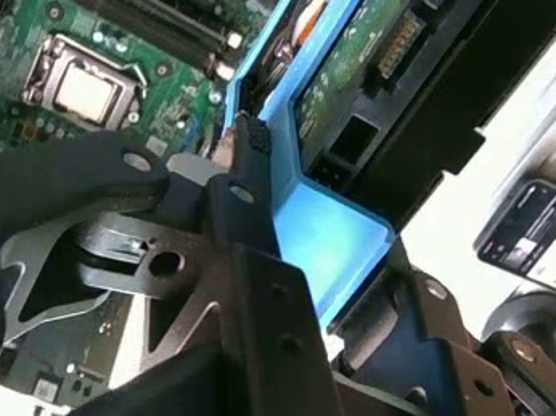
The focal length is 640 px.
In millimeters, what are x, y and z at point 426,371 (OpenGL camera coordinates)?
(23, -26, -100)

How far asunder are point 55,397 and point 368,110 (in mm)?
299

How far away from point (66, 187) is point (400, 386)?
6.3 cm

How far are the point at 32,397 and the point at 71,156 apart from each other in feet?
0.95

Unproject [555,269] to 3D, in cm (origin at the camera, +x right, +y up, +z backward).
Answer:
(21.7, -4.8, -50.2)

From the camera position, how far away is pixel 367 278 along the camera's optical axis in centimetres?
13.1

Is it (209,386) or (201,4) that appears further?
(201,4)

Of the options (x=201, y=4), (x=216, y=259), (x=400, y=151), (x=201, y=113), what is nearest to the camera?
(x=216, y=259)

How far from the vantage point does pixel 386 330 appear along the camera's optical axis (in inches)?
4.82

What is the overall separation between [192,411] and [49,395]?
314 millimetres

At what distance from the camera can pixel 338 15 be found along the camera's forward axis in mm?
157

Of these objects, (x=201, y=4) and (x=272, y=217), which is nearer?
(x=272, y=217)

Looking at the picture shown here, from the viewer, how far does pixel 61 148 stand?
3.98 inches

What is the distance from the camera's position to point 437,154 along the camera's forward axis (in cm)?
12.4

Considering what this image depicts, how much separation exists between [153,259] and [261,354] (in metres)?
0.04

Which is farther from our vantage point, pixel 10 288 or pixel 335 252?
pixel 335 252

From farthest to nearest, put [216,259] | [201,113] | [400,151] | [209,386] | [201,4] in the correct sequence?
1. [201,113]
2. [201,4]
3. [400,151]
4. [216,259]
5. [209,386]

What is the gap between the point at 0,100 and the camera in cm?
42.2

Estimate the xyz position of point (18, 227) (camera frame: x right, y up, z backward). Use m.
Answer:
(-0.034, -0.003, -0.083)

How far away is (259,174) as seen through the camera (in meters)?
0.13

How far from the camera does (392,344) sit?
4.55 inches

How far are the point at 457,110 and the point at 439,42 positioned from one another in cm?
1.3

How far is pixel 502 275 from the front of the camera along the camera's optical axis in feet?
1.69
